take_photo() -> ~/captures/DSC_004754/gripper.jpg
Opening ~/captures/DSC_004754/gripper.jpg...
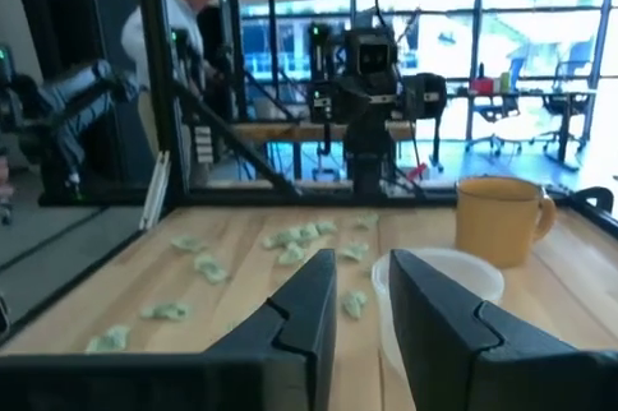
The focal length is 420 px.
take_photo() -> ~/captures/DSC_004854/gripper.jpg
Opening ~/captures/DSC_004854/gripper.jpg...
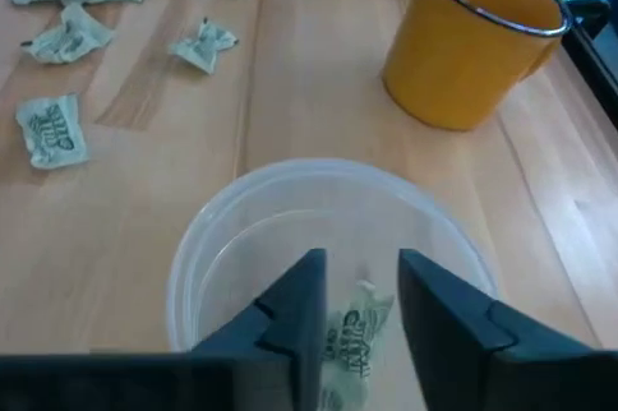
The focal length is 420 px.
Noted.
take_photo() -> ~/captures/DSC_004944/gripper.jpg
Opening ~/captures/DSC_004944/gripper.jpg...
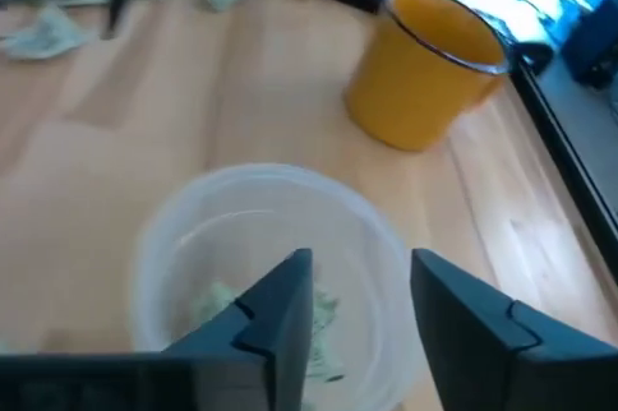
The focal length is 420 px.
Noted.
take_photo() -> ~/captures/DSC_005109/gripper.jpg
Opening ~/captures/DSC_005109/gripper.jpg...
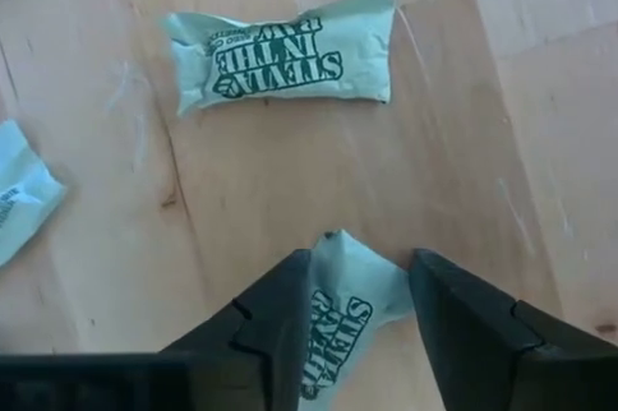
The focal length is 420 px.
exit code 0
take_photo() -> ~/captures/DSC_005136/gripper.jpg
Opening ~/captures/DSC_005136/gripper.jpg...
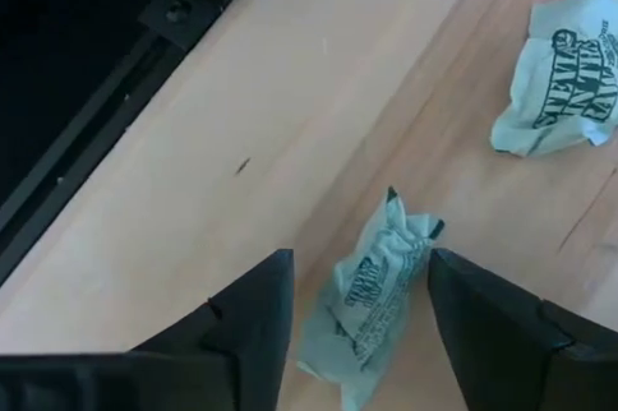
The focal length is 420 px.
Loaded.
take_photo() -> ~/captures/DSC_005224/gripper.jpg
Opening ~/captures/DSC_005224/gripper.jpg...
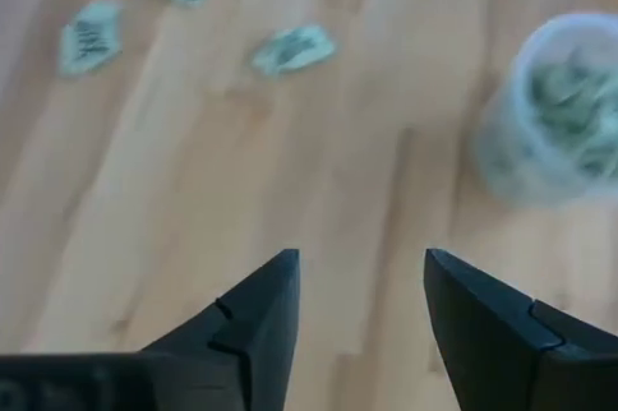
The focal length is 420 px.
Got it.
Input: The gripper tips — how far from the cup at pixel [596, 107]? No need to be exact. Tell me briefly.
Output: Approximately 0.18 m.
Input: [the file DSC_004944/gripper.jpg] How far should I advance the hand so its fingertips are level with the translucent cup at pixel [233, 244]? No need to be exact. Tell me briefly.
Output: Approx. 0.08 m.
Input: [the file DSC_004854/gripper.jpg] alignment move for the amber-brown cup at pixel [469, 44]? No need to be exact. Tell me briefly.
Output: Adjust 0.08 m right and 0.06 m up.
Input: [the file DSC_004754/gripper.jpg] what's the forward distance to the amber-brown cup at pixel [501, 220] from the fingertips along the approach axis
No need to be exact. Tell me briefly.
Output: 0.37 m more.
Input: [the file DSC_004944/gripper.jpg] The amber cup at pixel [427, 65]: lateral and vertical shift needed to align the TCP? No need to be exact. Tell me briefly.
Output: It needs 0.06 m right and 0.04 m up.
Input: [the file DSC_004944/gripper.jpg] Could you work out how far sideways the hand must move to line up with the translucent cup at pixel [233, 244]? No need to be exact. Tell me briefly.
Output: Should be 0.06 m left.
